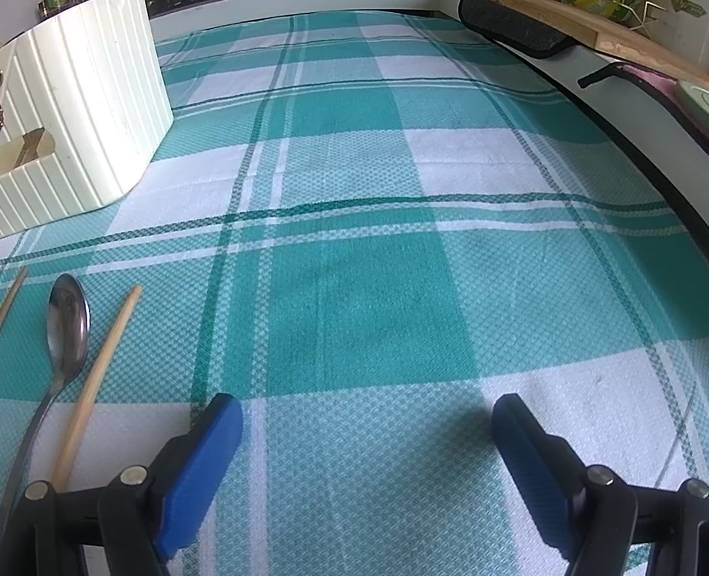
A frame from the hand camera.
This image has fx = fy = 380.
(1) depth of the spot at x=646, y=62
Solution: ~20.6 cm
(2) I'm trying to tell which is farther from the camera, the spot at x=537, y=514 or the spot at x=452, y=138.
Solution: The spot at x=452, y=138
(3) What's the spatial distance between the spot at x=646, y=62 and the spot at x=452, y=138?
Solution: ~21.2 cm
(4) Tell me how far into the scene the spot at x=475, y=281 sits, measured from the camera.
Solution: ~14.8 cm
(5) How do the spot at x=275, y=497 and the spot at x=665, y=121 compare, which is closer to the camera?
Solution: The spot at x=275, y=497
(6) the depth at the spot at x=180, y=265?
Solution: ~16.0 cm
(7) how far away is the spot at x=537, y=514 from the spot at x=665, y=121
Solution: ~24.4 cm
